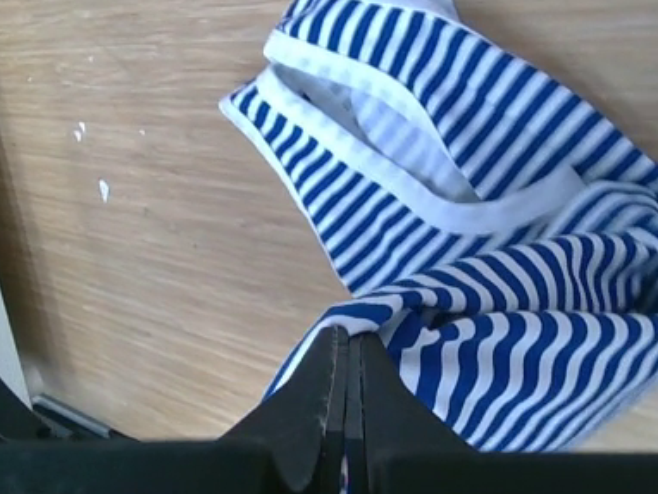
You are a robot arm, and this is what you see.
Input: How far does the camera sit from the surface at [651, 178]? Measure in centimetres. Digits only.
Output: 23.5
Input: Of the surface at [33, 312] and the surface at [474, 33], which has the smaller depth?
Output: surface at [474, 33]
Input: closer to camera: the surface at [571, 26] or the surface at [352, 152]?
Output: surface at [571, 26]
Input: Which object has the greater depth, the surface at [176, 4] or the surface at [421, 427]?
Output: surface at [176, 4]
